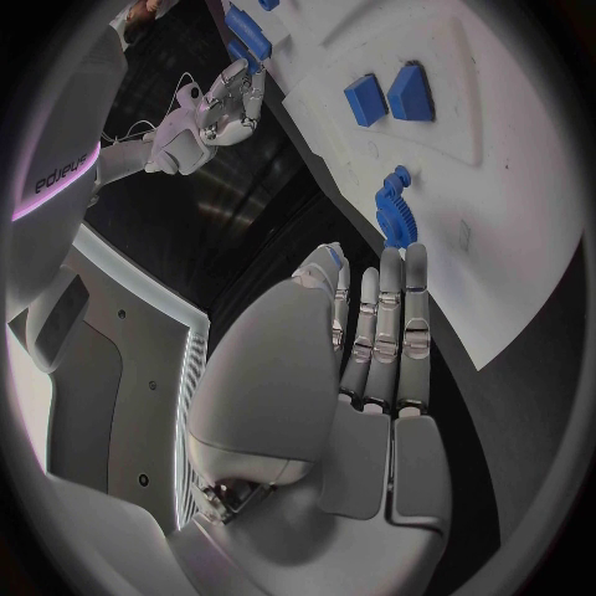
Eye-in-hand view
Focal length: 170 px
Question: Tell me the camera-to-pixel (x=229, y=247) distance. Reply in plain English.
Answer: It's roughly 1178 mm from the lens.

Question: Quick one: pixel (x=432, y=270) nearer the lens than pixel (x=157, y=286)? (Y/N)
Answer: Y

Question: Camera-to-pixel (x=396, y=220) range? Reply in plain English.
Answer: I'd estimate 140 mm.

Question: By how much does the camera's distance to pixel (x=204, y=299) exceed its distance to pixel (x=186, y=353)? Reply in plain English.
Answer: Close to 246 mm.

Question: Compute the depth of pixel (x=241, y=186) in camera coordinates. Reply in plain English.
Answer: Roughly 901 mm from the viewpoint.

